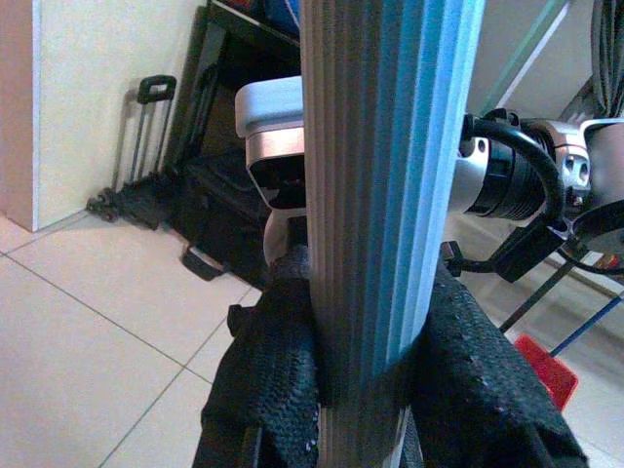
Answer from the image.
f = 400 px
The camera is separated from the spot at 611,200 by 22.5 centimeters.
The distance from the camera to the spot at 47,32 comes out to 78.0 centimeters.
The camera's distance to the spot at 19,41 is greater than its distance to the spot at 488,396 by 73.2 centimeters.
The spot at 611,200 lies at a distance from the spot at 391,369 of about 22.9 centimeters.
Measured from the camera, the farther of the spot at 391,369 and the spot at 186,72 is the spot at 186,72.
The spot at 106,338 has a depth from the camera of 86.4 centimeters.
